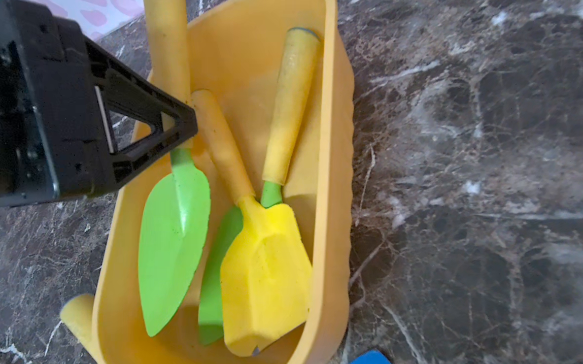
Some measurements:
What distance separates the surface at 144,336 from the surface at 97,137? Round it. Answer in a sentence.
From the surface at 144,336 to the surface at 97,137 it is 14 centimeters.
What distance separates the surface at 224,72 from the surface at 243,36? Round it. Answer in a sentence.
From the surface at 224,72 to the surface at 243,36 it is 4 centimeters.
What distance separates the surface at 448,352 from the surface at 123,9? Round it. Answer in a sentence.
From the surface at 448,352 to the surface at 123,9 it is 61 centimeters.
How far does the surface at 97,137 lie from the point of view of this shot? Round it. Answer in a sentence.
The distance between the camera and the surface at 97,137 comes out to 14 centimeters.
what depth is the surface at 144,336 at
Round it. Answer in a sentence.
From the lens, the surface at 144,336 is about 21 centimeters away.
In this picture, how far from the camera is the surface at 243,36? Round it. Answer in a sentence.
Relative to the camera, the surface at 243,36 sits at a depth of 27 centimeters.
